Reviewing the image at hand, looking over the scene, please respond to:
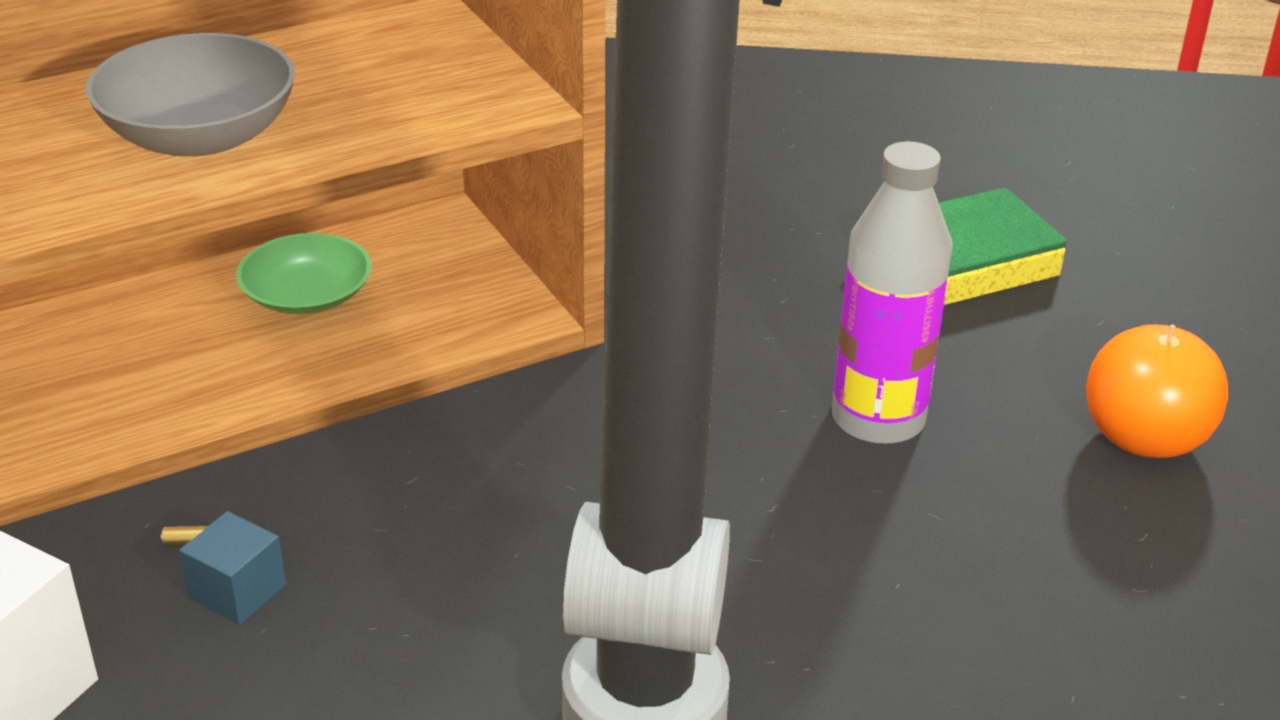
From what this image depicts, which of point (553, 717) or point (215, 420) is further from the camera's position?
point (215, 420)

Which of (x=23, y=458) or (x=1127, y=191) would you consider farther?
(x=1127, y=191)

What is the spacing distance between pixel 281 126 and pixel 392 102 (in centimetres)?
6.6

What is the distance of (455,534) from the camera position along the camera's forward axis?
3.042 feet

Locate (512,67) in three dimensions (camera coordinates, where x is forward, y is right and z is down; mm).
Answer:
(1016, -76, -174)

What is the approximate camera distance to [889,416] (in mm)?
983

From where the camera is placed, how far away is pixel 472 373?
1.03 m

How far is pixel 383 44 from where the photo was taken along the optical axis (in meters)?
1.04

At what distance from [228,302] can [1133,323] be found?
57.8 cm

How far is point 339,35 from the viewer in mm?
1046

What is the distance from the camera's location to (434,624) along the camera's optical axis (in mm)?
873

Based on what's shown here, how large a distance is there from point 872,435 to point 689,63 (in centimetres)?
41.5

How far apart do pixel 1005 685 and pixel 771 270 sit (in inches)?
14.92

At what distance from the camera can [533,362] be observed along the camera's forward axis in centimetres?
105.2

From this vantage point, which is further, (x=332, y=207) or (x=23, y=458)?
(x=332, y=207)

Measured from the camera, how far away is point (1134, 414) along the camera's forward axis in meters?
0.95

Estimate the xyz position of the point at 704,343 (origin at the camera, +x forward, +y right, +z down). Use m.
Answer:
(0.691, 0.026, -0.007)
